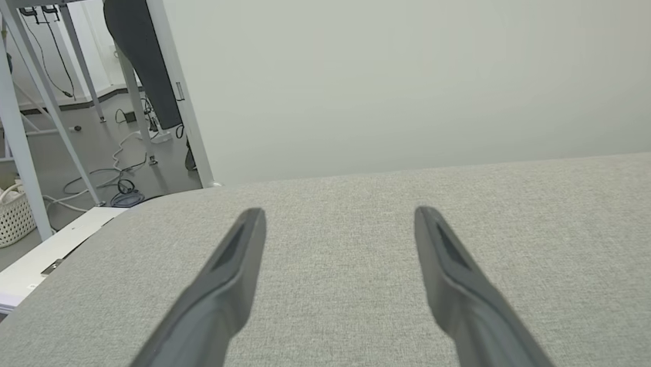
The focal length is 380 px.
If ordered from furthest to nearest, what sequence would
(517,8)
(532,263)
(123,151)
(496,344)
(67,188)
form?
(123,151) > (67,188) > (517,8) > (532,263) > (496,344)

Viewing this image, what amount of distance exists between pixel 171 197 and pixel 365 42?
40.3cm

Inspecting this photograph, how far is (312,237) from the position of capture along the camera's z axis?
14.45 inches

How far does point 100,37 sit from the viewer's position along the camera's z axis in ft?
8.82

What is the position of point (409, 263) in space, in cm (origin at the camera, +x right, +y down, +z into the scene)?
(7.2, 6.7, 31.5)

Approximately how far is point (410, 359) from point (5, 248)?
59.29 inches

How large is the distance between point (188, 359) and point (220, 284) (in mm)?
17

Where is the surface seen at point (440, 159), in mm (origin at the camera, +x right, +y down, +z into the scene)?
(224, -48, 735)

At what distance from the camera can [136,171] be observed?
1.65m

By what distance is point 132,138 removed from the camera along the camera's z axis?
208.3 centimetres

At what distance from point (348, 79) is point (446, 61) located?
17.1 centimetres

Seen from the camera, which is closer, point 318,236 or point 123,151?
point 318,236

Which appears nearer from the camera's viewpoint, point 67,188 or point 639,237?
point 639,237

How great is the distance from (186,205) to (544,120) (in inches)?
24.63

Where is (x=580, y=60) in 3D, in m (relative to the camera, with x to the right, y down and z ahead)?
(0.428, -0.206, 0.626)

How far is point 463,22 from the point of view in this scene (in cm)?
61.6

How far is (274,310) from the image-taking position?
0.951ft

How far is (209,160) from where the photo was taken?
79.6cm

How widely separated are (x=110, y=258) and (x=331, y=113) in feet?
1.48

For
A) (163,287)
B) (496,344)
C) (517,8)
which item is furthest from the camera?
(517,8)

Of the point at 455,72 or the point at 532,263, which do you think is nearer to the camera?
the point at 532,263

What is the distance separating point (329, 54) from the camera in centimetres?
66.0

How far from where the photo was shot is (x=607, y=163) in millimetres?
443
